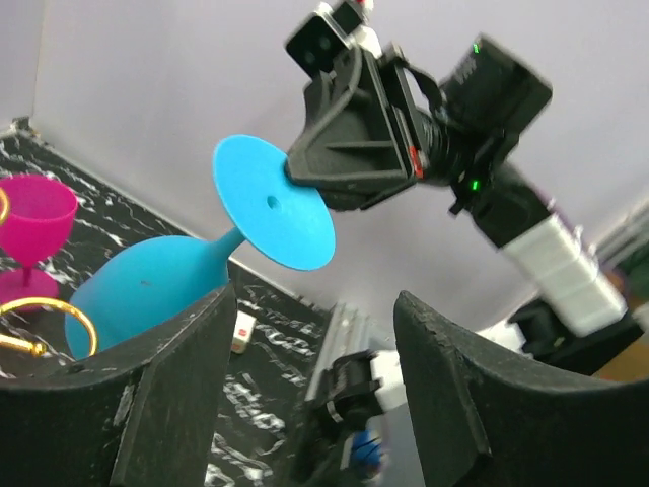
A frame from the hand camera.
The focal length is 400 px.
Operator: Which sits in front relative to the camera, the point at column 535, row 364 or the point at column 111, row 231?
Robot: the point at column 535, row 364
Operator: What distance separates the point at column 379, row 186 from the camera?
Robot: 24.4 cm
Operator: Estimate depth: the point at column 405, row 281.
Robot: 78.5 cm
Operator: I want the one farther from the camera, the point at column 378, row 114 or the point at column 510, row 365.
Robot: the point at column 378, row 114
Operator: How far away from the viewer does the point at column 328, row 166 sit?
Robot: 22.3 cm
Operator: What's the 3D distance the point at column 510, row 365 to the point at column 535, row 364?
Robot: 0.8 cm
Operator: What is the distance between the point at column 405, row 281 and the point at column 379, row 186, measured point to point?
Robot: 56.7 cm
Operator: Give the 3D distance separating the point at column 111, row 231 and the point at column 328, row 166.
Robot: 59.6 cm
